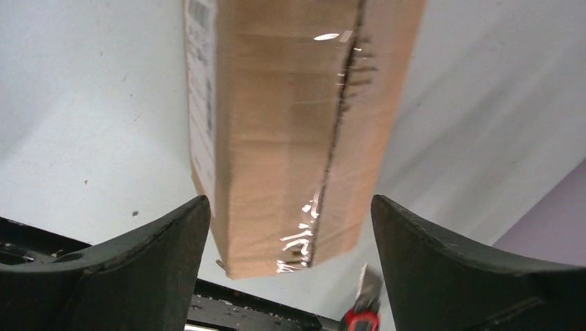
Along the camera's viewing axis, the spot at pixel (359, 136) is 16.0 centimeters out.
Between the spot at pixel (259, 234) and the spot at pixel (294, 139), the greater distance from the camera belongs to the spot at pixel (259, 234).
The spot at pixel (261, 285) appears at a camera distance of 39.6 centimeters.
